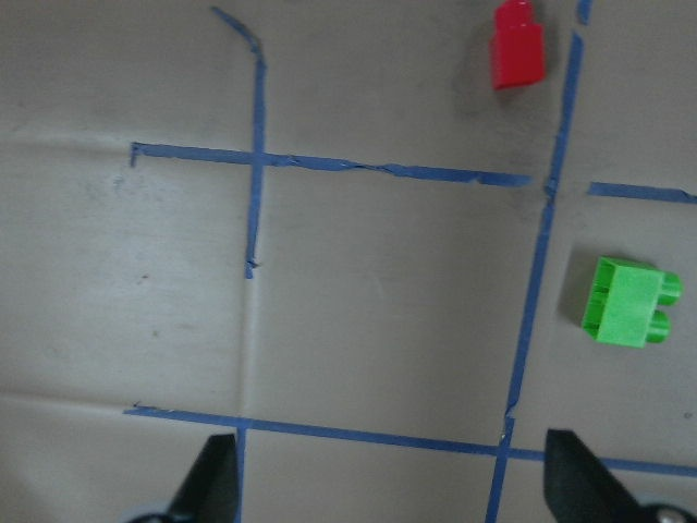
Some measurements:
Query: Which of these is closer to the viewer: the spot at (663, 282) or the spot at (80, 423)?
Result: I'd say the spot at (663, 282).
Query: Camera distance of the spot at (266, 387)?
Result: It's roughly 461 mm from the lens.
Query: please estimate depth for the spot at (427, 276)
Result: The depth is 428 mm.
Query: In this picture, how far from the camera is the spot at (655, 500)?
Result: Approximately 460 mm.
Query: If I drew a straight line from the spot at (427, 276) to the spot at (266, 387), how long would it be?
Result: Just about 178 mm.
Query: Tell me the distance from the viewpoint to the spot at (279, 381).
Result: It's 459 mm away.
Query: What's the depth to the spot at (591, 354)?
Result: 433 mm from the camera.
